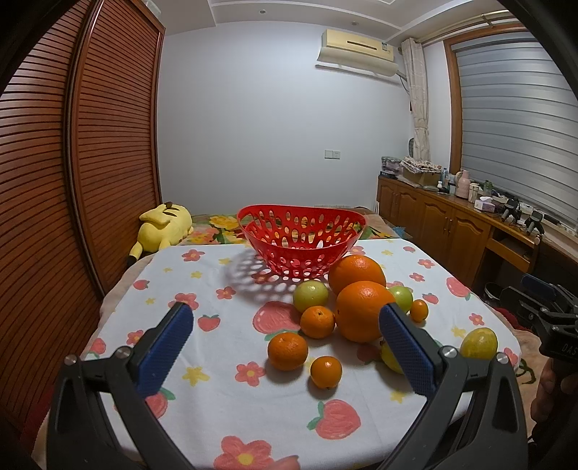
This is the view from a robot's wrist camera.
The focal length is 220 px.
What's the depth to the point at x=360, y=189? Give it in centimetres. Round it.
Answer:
239 cm
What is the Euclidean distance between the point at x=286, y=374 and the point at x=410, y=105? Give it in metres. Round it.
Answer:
2.91 m
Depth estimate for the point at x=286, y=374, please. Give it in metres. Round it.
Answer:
0.22 m
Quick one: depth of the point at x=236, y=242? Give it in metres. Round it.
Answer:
1.22 m
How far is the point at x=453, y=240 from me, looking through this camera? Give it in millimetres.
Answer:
1297 mm
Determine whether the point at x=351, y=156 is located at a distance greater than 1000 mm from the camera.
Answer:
yes
